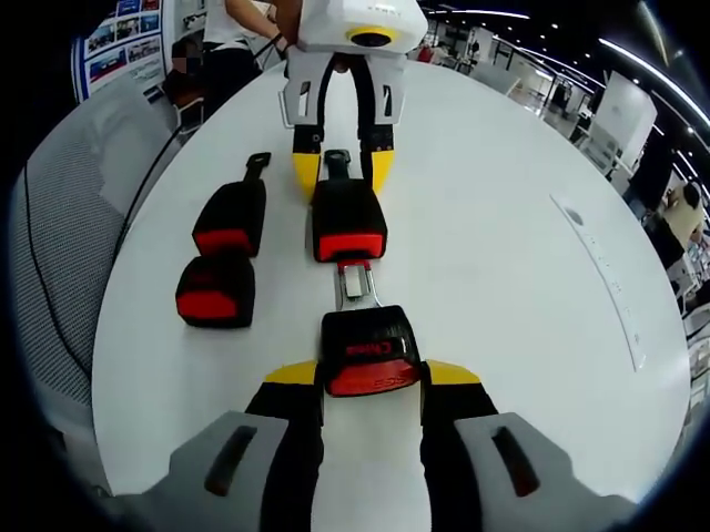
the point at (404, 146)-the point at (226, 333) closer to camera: The point at (226, 333)
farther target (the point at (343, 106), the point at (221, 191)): The point at (343, 106)
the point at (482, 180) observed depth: 10.5in
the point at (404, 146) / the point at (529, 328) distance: 10.5in
